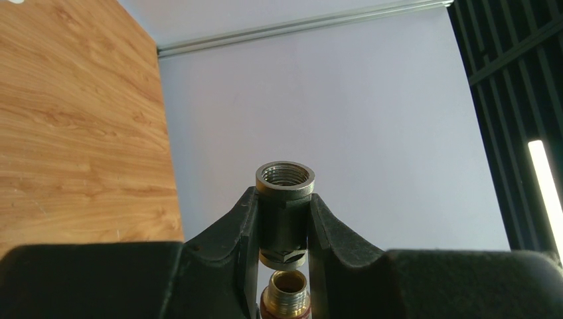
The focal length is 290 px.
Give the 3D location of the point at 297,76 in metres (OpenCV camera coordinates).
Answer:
(0.035, -0.271, 0.909)

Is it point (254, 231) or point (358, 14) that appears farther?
point (358, 14)

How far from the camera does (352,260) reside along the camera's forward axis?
0.07 meters

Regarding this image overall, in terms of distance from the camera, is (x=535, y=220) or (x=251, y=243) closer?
(x=251, y=243)

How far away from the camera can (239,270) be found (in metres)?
0.08

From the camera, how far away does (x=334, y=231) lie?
0.303 feet

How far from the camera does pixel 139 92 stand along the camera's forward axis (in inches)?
27.13

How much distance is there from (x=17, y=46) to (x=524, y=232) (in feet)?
9.75

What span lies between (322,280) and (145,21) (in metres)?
0.90

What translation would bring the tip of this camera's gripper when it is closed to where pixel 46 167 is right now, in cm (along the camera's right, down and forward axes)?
(-32.3, -1.2, 23.2)

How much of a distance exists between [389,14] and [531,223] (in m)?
2.18

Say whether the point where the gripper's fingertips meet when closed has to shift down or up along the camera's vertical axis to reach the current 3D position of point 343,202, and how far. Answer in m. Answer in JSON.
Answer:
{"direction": "down", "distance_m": 0.102}

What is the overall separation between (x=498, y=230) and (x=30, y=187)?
107.3cm

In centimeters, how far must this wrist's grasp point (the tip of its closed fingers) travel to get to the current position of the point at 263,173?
2.3

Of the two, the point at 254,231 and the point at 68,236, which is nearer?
the point at 254,231

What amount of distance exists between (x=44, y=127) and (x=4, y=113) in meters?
0.05

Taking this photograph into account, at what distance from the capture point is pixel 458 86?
0.88m

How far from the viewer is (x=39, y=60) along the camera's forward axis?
0.40m

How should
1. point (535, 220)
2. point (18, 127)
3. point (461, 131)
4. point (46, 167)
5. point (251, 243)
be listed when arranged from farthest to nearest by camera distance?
1. point (535, 220)
2. point (461, 131)
3. point (46, 167)
4. point (18, 127)
5. point (251, 243)

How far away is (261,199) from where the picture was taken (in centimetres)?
12.7

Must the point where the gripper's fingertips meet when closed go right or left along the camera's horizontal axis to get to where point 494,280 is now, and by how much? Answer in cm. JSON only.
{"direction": "right", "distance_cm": 2.4}

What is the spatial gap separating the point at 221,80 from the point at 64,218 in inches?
24.85

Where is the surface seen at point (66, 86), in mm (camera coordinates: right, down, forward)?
(-347, -120, 447)

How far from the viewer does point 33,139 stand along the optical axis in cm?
37.0

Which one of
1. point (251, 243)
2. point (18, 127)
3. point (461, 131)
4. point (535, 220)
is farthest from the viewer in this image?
point (535, 220)

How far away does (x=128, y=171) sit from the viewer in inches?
22.88

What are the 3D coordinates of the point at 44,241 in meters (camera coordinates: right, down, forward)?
(-0.306, 0.100, 0.359)
